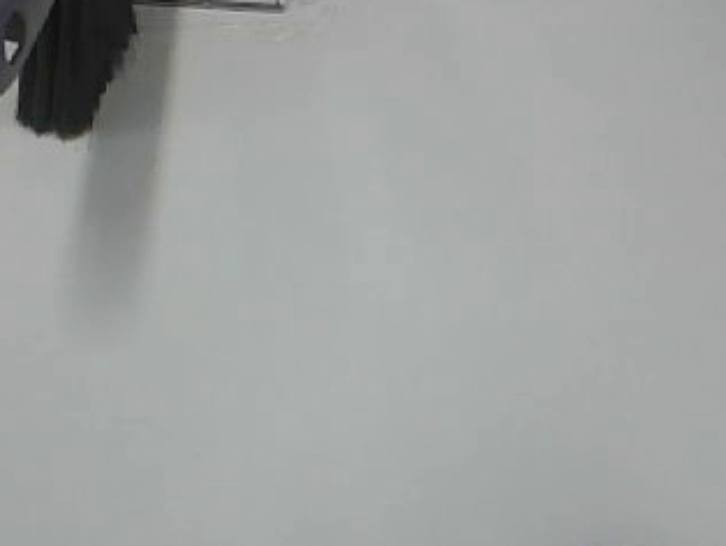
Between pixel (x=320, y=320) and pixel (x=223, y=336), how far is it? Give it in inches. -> 1.6 in.
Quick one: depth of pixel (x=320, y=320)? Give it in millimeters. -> 465 mm.
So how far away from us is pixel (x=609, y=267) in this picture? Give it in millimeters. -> 511 mm.
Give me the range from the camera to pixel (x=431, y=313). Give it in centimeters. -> 47.8 cm.
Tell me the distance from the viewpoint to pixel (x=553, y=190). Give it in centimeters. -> 54.2 cm.
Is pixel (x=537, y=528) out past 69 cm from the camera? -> Nope.
